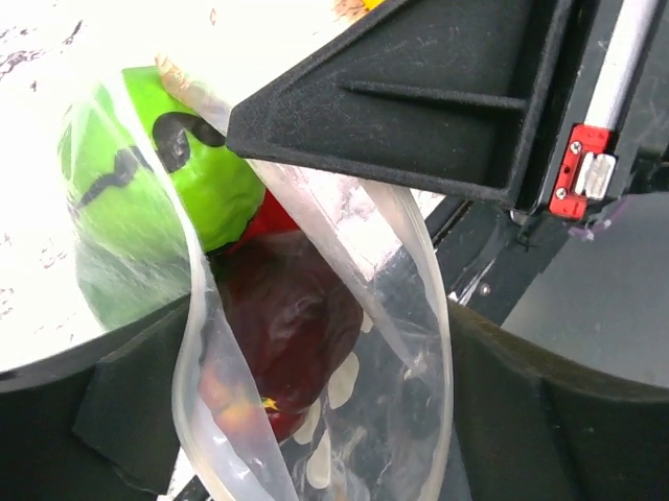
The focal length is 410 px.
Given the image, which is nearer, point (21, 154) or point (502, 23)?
point (502, 23)

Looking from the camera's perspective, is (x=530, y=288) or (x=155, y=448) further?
(x=530, y=288)

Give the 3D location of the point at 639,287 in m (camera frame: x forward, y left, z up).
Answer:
(0.540, -0.403, -0.043)

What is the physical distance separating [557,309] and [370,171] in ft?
1.509

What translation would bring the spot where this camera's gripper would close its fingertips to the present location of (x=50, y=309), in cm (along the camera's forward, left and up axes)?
(13.8, 19.7, -2.0)

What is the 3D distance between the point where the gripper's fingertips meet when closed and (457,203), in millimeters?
318

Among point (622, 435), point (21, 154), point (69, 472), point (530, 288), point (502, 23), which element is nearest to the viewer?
point (622, 435)

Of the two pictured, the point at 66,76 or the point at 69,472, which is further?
the point at 66,76

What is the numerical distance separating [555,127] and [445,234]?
1.117 feet

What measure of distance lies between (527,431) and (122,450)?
8.5cm

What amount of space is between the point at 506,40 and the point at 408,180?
42 mm

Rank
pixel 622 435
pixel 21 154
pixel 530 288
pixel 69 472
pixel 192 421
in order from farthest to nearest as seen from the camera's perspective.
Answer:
pixel 530 288 → pixel 21 154 → pixel 192 421 → pixel 69 472 → pixel 622 435

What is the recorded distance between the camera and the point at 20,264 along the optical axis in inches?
11.02

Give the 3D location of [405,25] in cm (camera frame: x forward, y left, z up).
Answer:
(10.4, -1.7, 5.9)

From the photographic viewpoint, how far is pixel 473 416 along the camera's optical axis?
0.349 feet

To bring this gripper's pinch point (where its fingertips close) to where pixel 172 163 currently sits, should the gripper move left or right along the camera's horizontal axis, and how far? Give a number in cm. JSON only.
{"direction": "left", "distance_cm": 5.0}

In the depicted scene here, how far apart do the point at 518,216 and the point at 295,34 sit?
0.981 ft

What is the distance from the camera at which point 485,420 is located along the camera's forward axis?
0.320 feet

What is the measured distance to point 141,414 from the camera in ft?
0.321

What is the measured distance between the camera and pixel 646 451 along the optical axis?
4.9 cm

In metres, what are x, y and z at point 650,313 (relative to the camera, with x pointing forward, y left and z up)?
(0.547, -0.424, -0.079)

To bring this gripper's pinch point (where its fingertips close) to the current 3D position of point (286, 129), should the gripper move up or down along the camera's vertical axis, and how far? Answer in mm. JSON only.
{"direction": "up", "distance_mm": 54}

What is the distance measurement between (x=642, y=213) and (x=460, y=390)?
57.4 centimetres

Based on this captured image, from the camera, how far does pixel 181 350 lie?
12.2 centimetres

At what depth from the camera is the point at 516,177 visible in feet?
0.318

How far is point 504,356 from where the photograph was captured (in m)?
0.089

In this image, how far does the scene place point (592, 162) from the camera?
0.283ft
